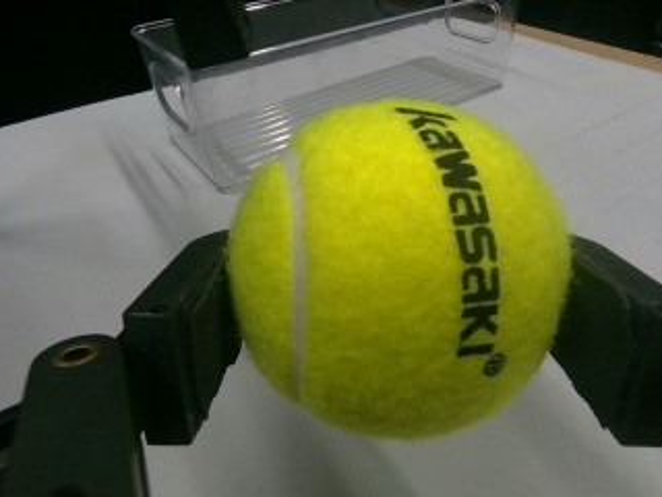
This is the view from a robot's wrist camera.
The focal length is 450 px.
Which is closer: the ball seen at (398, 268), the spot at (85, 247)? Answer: ball seen at (398, 268)
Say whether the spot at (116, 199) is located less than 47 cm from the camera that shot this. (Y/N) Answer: Y
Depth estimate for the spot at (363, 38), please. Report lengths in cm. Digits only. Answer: 25.5
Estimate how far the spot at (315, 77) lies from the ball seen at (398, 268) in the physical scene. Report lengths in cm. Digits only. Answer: 21.7
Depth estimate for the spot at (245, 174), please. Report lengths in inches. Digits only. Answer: 10.4
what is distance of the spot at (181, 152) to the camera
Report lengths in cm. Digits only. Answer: 30.4
